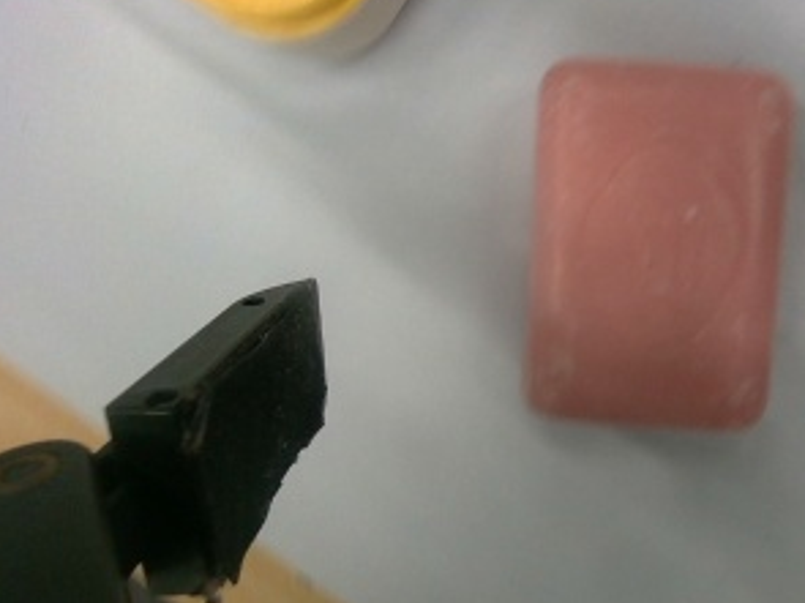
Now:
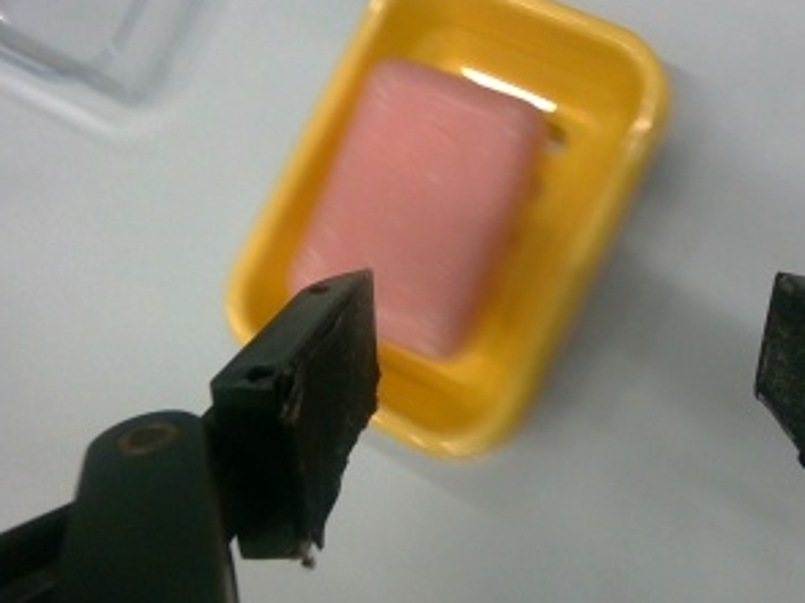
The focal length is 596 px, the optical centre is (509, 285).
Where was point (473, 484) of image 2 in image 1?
[319, 127]
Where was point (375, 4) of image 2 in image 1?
out of view
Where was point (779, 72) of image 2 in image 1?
out of view
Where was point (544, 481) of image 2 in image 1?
[406, 132]
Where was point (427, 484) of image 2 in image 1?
[262, 122]
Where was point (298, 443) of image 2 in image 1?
on the gripper
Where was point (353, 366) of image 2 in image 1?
on the gripper
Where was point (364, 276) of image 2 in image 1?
on the gripper
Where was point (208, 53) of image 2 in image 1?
out of view
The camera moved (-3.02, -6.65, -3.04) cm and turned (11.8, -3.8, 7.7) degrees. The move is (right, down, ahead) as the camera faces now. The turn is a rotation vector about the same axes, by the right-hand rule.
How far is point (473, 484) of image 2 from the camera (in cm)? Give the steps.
In image 1: (319, 127)
Lens distortion: small
Without the rotation = (319, 127) rotated by (-11.8, 3.8, -7.7) degrees = (356, 277)
Disparity in y = 277 - 484 = -207 px
Pixels from centre = 277 - 285 = -8 px
Depth = (focal length · move down - pixels from centre · move ahead) / disparity = (596 · (-6.65) - (-8) · (-3.04)) / (-207) = (-3963.4 - 24.32) / (-207) = -3987.72 / (-207) = 19.3 cm
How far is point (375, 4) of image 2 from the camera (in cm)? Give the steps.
In image 1: out of view, so can't triangulate
Depth by eye ≈ 17.4 cm
